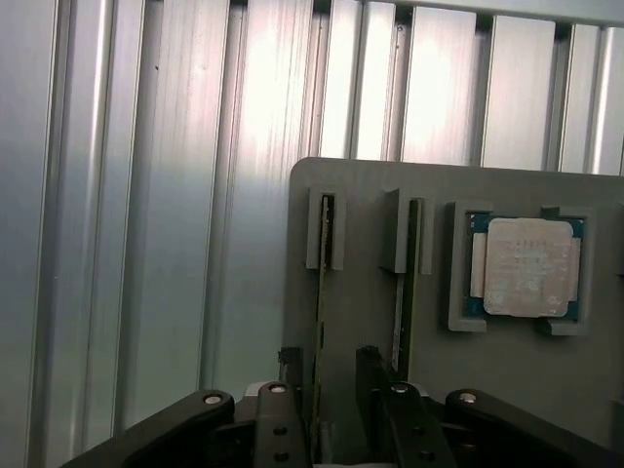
Find the real distance, not the image one, between the spot at (378, 326) and the grey holder seen at (507, 391). Report lengths in inches. A rough figure will do. Number only.

3

distance camera the spot at (315, 40)
Report lengths in inches. A rough figure will do. Number only.

7

Find the distance between the grey holder seen at (507, 391) and the camera. Report lengths in inches. A rough figure will do. Number only.

7

The spot at (406, 113) and the spot at (345, 343): distance in inches? A rough figure will do. Number only.

4

Distance between the spot at (315, 40) and the spot at (365, 28) please
Report lengths in inches. A rough figure will do. Number only.

1

How far do you reckon the spot at (480, 357) is from the spot at (561, 143) in inches? A rough figure will do. Number only.

4

Estimate depth: the spot at (561, 143). Report lengths in inches. A rough figure will do. Number only.

7

depth of the spot at (345, 343)
Report lengths in inches. A rough figure will do. Number only.

7

